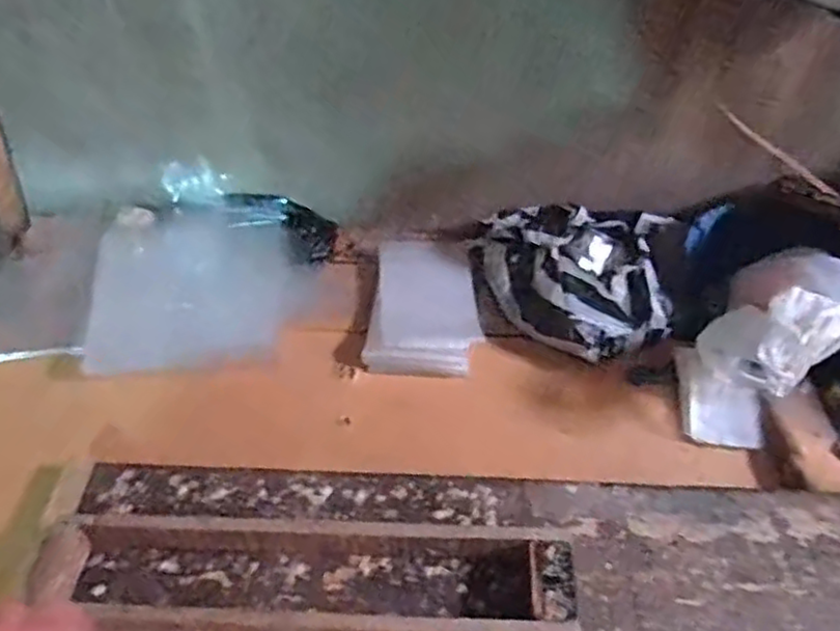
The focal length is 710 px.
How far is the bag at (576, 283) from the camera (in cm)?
84.0
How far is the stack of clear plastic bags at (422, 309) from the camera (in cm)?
83.6
